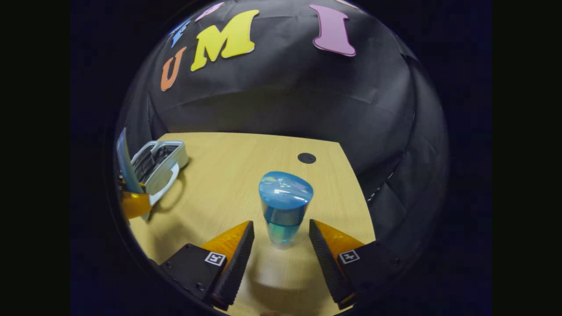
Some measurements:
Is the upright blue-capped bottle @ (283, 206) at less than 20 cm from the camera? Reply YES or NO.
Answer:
YES
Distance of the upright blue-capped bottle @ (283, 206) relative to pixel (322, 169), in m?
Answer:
0.328 m
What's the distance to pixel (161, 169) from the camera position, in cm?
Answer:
Roughly 28.2 cm from the viewpoint.
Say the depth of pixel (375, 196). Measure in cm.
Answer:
The depth is 77.4 cm.
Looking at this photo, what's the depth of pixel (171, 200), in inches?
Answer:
Depth: 11.2 in.
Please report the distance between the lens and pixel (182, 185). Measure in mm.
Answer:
Roughly 329 mm from the viewpoint.
